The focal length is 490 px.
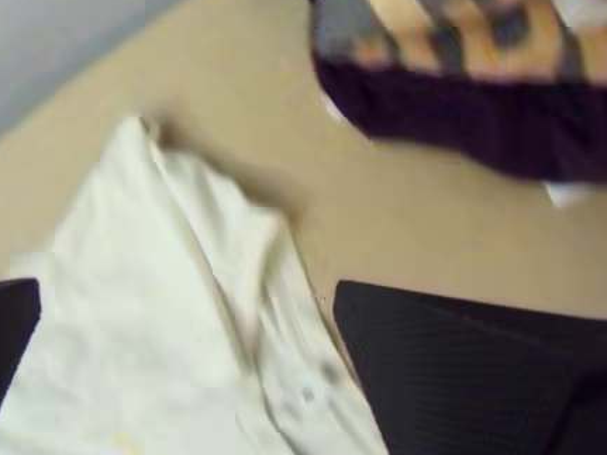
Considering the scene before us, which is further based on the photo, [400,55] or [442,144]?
[442,144]

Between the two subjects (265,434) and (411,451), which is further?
(265,434)

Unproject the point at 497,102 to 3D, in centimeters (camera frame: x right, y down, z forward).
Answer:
(8.9, -5.2, 19.9)

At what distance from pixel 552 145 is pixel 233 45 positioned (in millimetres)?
216

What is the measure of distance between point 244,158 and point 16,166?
20.7 cm

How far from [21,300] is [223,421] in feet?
0.66

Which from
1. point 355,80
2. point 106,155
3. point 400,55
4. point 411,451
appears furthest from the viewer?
point 106,155

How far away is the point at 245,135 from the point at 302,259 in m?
0.09

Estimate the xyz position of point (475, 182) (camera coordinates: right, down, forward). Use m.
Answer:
(0.094, -0.022, 0.251)

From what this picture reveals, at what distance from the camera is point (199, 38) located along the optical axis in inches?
12.61

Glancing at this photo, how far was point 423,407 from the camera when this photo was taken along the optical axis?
0.08 m

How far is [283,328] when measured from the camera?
0.862 feet

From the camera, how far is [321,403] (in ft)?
0.81

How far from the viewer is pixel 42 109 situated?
35.2 centimetres

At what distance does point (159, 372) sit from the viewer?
27.6 centimetres

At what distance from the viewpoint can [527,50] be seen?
18.0 cm

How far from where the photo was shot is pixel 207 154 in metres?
0.30

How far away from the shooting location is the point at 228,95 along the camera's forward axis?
0.30 meters

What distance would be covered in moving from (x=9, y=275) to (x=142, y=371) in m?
0.14

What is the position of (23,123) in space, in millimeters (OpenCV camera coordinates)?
(-237, -87, 356)

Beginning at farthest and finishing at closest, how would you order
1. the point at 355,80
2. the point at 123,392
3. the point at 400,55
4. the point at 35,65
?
the point at 35,65, the point at 123,392, the point at 355,80, the point at 400,55

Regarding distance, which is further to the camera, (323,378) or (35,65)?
(35,65)

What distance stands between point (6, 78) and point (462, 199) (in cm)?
47.8
